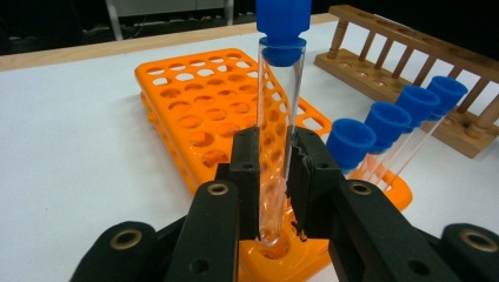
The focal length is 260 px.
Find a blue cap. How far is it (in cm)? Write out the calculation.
Location: (388, 119)
Endpoints: (368, 115), (397, 139)
Span in the image = √((397 − 368)² + (139 − 115)²) = 38 px
Physical span ≈ 1.5 cm
Distance from the camera = focal length × physical span / span in the image = 260 × 1.5 / 38 = 10.3 cm
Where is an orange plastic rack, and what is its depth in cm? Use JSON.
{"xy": [200, 91], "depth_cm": 24.0}
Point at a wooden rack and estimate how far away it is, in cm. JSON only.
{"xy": [466, 132], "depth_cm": 27.9}
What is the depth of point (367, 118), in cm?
10.9
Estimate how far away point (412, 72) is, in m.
0.415
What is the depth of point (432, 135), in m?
0.296
